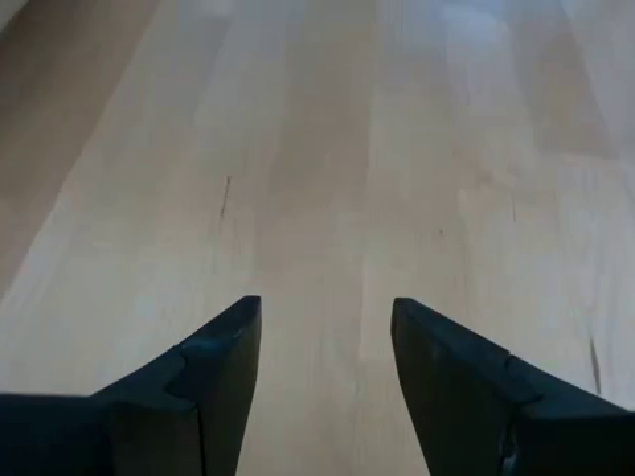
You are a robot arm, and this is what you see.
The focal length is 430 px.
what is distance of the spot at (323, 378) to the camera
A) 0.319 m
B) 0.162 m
B) 0.162 m
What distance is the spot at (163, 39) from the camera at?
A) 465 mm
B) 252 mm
B) 252 mm
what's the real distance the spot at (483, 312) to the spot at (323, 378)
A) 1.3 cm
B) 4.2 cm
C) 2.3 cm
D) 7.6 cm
D) 7.6 cm
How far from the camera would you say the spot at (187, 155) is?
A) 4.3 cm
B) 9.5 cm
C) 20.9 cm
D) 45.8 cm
C) 20.9 cm
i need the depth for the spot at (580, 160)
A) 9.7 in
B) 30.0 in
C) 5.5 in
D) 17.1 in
A) 9.7 in
